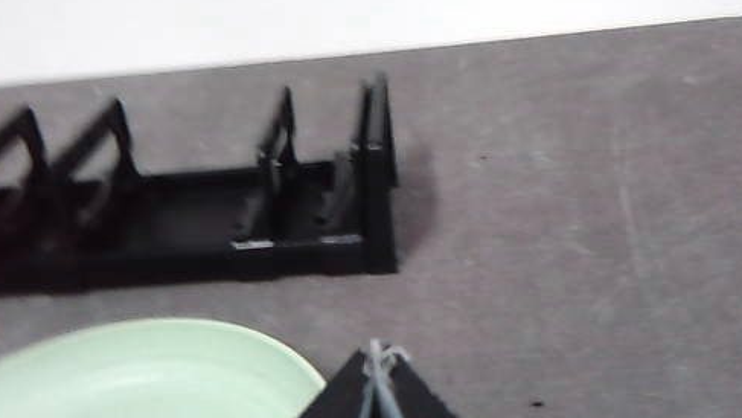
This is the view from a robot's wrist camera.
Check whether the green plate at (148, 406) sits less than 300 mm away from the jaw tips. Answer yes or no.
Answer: Yes.
